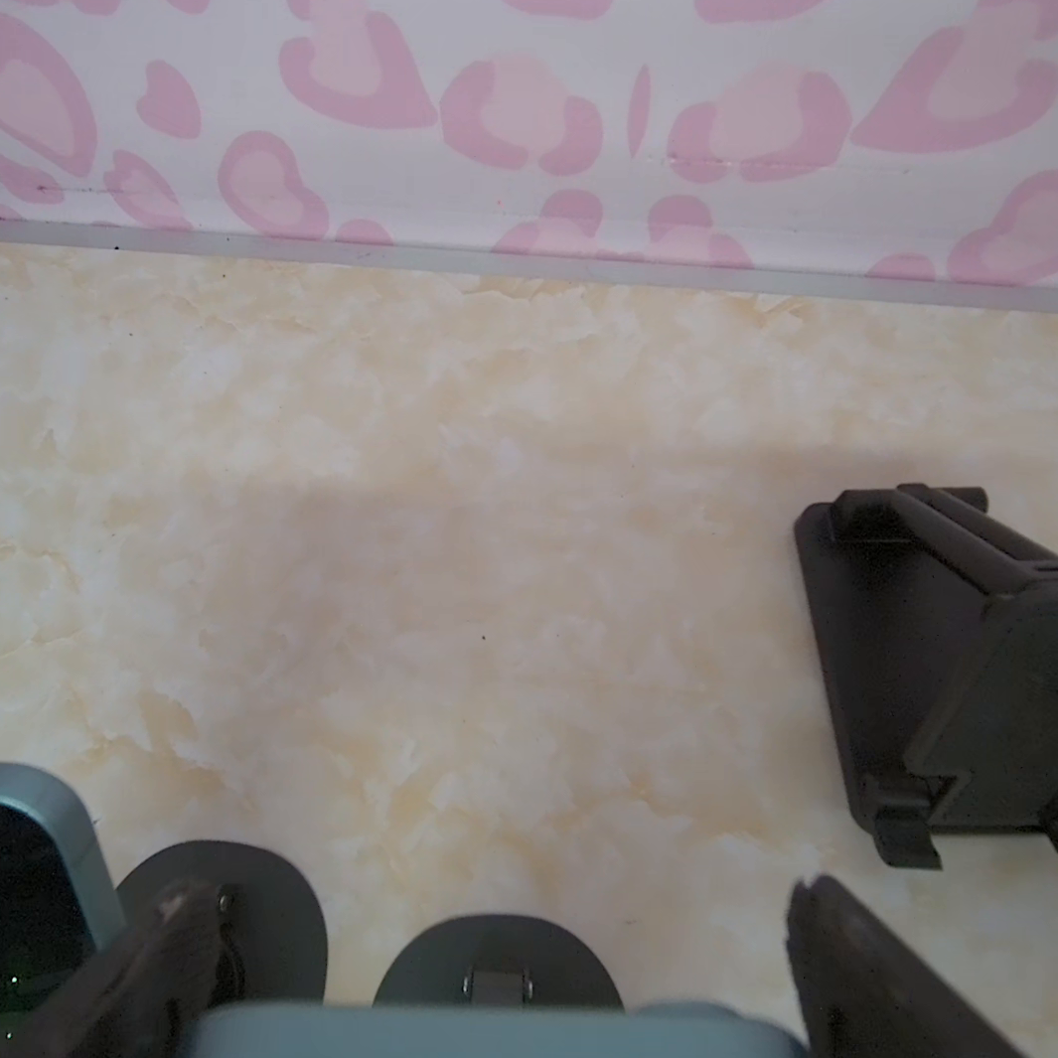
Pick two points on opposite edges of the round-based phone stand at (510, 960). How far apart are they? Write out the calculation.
Physical span ≈ 6.6 cm
Edges: (395, 959), (601, 962)
Apparent span = √((601 − 395)² + (962 − 959)²) = 206 px
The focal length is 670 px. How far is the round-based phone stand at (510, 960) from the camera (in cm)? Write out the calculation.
Depth = focal length × physical span ÷ apparent span = 670 × 6.6 ÷ 206 = 21.5 cm
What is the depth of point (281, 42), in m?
0.295
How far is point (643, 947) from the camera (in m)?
0.213
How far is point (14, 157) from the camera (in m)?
0.368
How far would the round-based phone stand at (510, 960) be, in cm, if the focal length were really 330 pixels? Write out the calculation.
Depth = focal length × physical span ÷ apparent span = 330 × 6.6 ÷ 206 = 10.6 cm
